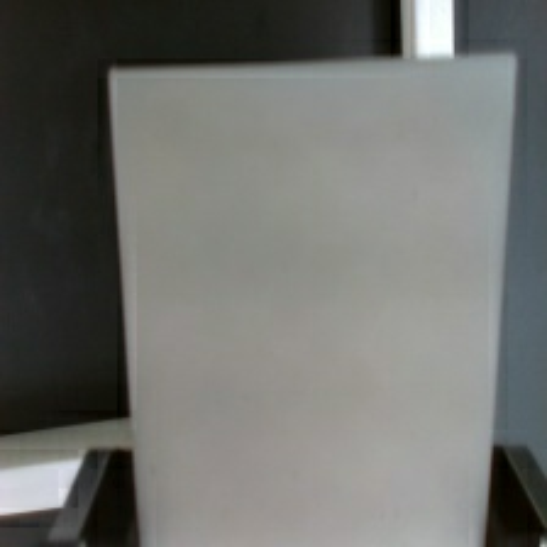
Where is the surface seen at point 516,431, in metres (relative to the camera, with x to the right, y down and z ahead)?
(0.176, 0.067, 0.284)

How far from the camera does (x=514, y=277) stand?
0.266 m

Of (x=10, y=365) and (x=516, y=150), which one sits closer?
(x=516, y=150)

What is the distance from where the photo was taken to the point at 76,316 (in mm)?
280

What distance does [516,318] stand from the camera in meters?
0.272

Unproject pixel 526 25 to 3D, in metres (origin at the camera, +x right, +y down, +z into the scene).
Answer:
(0.155, -0.085, 0.240)

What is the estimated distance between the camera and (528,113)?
247 mm

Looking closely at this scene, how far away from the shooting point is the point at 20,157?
0.264m

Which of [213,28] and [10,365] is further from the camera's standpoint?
[10,365]

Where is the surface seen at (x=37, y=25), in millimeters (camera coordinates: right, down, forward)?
(-156, -89, 251)

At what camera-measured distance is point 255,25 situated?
0.806ft

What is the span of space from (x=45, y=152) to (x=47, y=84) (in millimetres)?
26

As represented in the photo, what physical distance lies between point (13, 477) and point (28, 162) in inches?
4.82

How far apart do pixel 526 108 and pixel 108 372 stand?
30.3 cm

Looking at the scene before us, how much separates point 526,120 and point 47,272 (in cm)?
32.9

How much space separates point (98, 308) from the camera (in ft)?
0.914

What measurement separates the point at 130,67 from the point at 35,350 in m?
0.140

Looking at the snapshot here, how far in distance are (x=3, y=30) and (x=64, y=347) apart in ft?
0.417

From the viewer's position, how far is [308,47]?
246 millimetres

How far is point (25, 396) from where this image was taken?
0.957 ft
